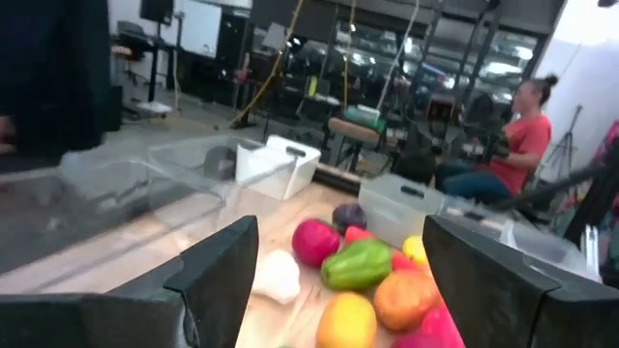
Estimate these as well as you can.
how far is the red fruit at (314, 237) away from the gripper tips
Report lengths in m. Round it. That's about 0.32 meters.
